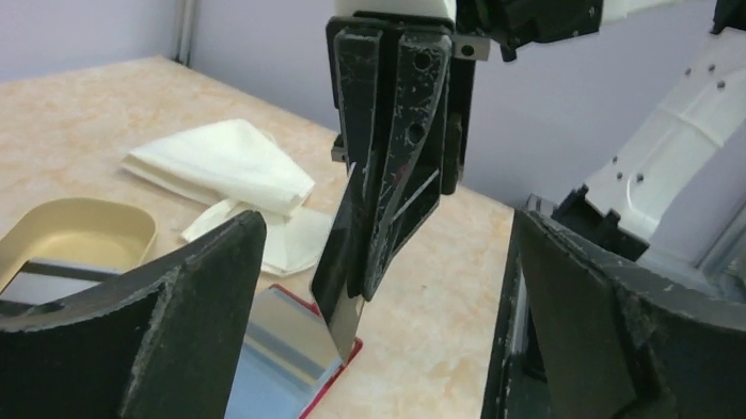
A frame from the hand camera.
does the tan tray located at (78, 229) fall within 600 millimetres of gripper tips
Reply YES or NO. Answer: YES.
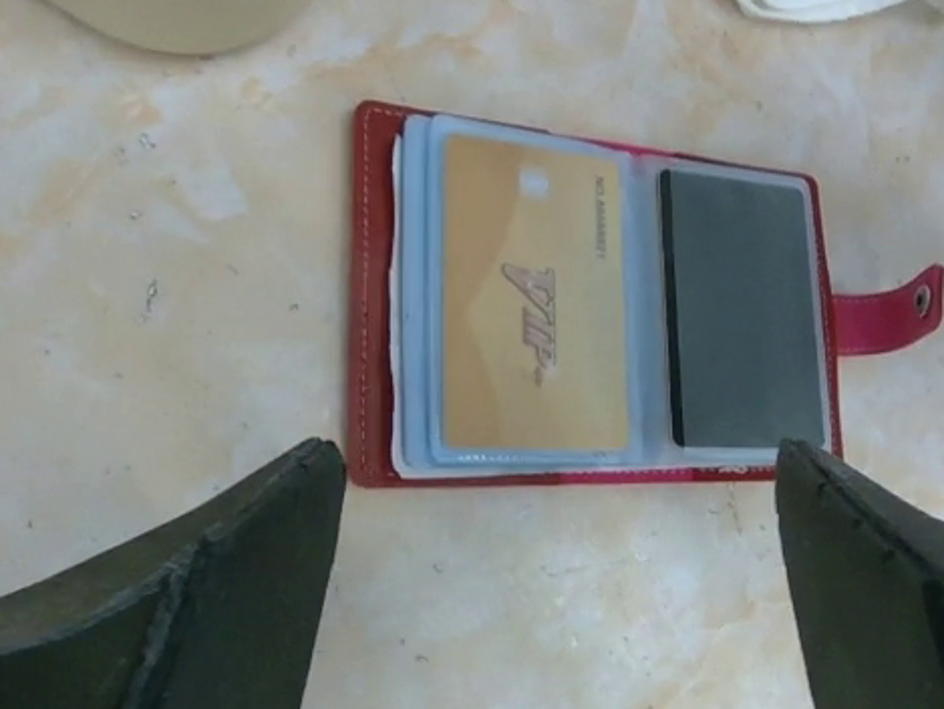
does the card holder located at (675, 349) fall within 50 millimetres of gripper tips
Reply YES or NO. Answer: NO.
